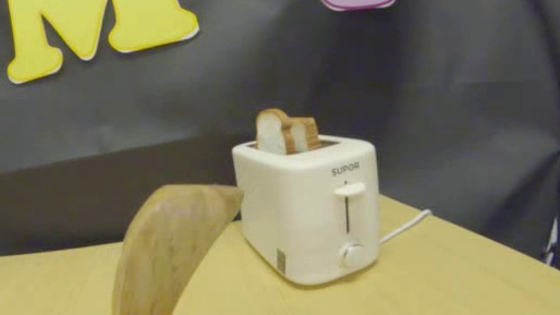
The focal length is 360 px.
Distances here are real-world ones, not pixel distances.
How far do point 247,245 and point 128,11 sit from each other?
0.460 metres

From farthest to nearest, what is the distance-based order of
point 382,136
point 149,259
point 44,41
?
point 382,136, point 44,41, point 149,259

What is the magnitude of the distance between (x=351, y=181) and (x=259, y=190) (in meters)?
0.123

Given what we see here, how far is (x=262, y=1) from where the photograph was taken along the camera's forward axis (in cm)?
53.1

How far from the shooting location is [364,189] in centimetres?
39.1

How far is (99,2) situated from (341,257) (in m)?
0.558

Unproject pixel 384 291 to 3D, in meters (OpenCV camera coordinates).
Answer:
(0.131, 0.159, 0.369)

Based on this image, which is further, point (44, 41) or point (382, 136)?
point (382, 136)

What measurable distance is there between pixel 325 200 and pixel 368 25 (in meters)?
0.380

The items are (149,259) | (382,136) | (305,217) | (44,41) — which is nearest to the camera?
(149,259)

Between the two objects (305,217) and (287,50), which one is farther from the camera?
(287,50)

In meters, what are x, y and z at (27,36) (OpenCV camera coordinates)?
(-0.410, -0.262, 0.481)

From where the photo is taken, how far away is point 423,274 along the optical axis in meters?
0.396

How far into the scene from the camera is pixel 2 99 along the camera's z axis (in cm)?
48.1

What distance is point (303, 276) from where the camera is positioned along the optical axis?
0.386 meters

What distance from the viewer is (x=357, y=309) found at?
342 millimetres

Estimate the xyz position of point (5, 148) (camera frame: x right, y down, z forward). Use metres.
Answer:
(-0.464, -0.029, 0.486)

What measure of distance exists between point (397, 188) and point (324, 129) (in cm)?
20.4

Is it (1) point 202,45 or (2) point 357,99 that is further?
(2) point 357,99

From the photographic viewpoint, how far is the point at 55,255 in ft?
1.638

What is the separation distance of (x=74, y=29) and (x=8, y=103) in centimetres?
19.2

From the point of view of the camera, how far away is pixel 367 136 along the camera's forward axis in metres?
0.640

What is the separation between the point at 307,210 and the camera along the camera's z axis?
375mm
